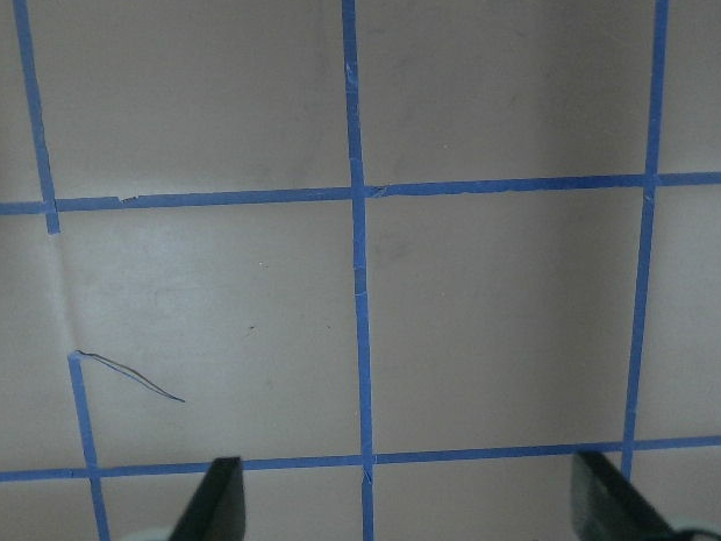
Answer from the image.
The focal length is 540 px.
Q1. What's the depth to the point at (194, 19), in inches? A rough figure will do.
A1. ~16 inches

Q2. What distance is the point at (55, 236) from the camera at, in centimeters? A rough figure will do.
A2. ~44 centimeters

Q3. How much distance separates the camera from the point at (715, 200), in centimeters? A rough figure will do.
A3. ~44 centimeters

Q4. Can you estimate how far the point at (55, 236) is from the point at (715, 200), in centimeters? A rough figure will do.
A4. ~54 centimeters

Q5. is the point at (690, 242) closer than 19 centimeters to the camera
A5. no

